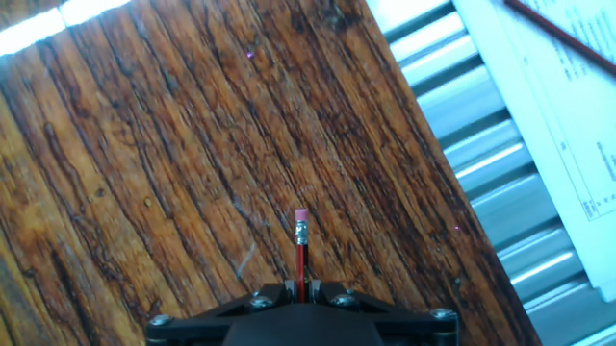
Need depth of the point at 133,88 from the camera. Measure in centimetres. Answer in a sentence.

From the lens, the point at 133,88 is about 29.2 cm away.

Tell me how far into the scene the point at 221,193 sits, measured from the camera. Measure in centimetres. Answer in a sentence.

The camera sees the point at 221,193 at a depth of 29.1 cm.

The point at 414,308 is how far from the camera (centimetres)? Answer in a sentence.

Measured from the camera, the point at 414,308 is 28.7 cm away.

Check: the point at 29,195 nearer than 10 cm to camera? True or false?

False.

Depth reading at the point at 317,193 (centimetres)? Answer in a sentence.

The point at 317,193 is at a depth of 28.9 cm.

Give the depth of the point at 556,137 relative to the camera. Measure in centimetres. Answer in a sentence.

The estimated depth of the point at 556,137 from the camera is 28.5 cm.

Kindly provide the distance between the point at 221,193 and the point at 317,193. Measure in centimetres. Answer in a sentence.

The point at 221,193 and the point at 317,193 are 6.4 cm apart.

